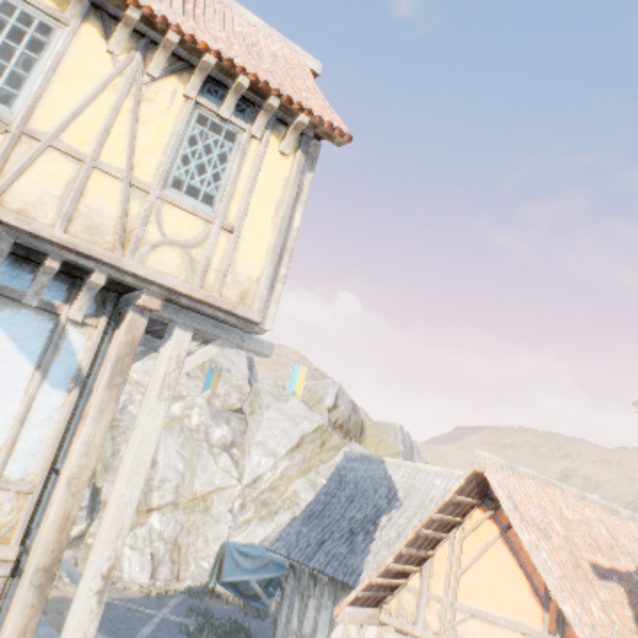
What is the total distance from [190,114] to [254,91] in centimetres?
99

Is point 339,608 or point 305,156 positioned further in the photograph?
point 339,608

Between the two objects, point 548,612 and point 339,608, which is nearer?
point 548,612

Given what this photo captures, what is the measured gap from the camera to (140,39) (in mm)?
6658

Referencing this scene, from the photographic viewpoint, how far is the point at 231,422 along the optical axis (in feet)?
138

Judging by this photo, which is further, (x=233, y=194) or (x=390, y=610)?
(x=390, y=610)

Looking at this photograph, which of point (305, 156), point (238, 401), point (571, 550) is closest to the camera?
point (305, 156)

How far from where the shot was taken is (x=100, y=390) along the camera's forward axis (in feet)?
21.7

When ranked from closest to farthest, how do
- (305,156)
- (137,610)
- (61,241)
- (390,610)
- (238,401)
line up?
1. (61,241)
2. (305,156)
3. (390,610)
4. (137,610)
5. (238,401)

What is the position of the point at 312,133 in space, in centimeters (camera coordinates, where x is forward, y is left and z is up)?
(811, 10, 280)

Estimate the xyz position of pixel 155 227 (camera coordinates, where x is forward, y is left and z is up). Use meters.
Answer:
(6.67, 1.95, 1.13)

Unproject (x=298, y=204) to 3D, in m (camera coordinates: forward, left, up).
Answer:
(8.04, 0.30, 1.70)

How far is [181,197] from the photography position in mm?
6885

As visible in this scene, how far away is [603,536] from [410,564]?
14.1 feet

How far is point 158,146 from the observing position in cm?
674

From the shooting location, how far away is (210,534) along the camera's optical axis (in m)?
36.6

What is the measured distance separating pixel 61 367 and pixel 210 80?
4013 mm

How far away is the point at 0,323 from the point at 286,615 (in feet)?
41.9

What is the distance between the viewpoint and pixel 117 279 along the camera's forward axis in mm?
6560

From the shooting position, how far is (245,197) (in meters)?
7.38

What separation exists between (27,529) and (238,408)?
128 ft

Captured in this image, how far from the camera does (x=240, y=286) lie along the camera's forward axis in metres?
7.30

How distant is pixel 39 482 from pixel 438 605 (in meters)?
7.50
